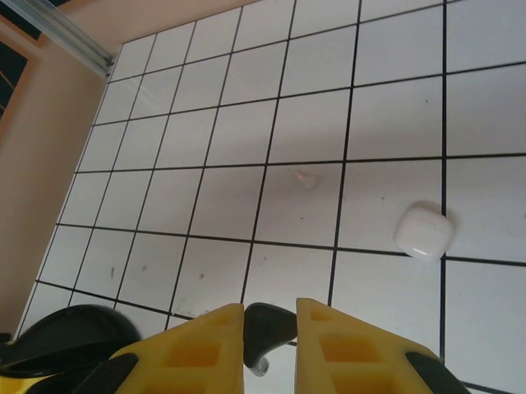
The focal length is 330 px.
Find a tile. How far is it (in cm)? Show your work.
Pixel: (297, 215)
Edge pixels: (295, 242), (302, 166)
Size in the image = √((302 − 295)² + (242 − 166)²) = 76 px
True size ≈ 9.2 cm
Depth = focal length × true size / size in the image = 330 × 9.2 / 76 = 39.9 cm
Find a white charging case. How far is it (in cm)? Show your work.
Pixel: (424, 233)
Edge pixels: (412, 256), (435, 211)
Size in the image = √((435 − 412)² + (256 − 211)²) = 51 px
True size ≈ 4.6 cm
Depth = focal length × true size / size in the image = 330 × 4.6 / 51 = 29.8 cm
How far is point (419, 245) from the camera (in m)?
0.288
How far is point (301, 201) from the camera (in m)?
0.375
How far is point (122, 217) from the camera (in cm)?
50.3
